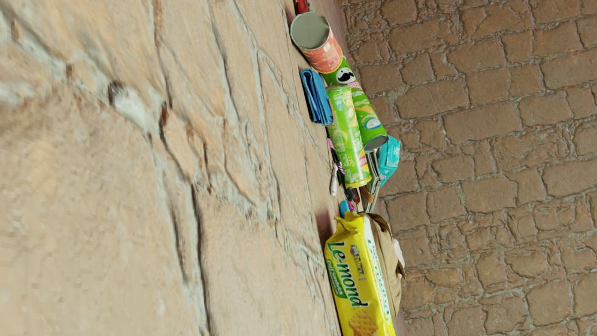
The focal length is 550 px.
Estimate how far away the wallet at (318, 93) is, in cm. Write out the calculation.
Edges: (309, 68), (324, 126)
True size across the line of sight ≈ 11.0 cm
Apparent size = sqrt((324 - 309)^2 + (126 - 68)^2) = 60 px
Depth = focal length * true size / apparent size = 550 * 11.0 / 60 = 100.8 cm
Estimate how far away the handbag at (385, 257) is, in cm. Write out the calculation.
Edges: (362, 212), (396, 315)
True size across the line of sight ≈ 20.7 cm
Apparent size = sqrt((396 - 362)^2 + (315 - 212)^2) = 108 px
Depth = focal length * true size / apparent size = 550 * 20.7 / 108 = 105.4 cm
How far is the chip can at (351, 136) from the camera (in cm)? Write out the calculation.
Edges: (333, 85), (357, 187)
True size across the line of sight ≈ 22.8 cm
Apparent size = sqrt((357 - 333)^2 + (187 - 85)^2) = 105 px
Depth = focal length * true size / apparent size = 550 * 22.8 / 105 = 119.4 cm
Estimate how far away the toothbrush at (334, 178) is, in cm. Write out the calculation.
Edges: (336, 163), (333, 196)
True size across the line of sight ≈ 6.6 cm
Apparent size = sqrt((336 - 333)^2 + (196 - 163)^2) = 33 px
Depth = focal length * true size / apparent size = 550 * 6.6 / 33 = 110.0 cm
